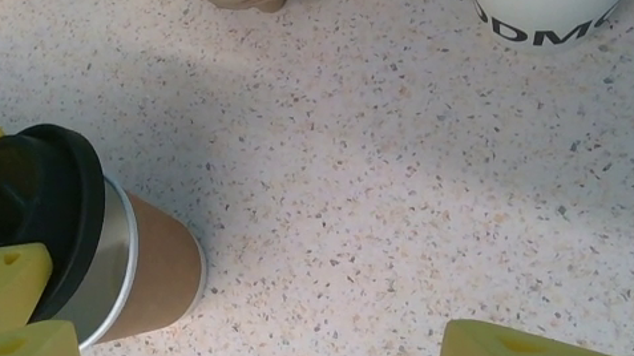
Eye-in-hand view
Input: To make space for a caption beside the lid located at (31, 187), away from the takeout coffee cup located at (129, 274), should the image be padded on the right or left edge? Format: JSON
Output: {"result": "left"}
Input: To carry the takeout coffee cup over to the lid, should the arm head toward the right side of the frame? Format: JSON
Output: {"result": "no"}
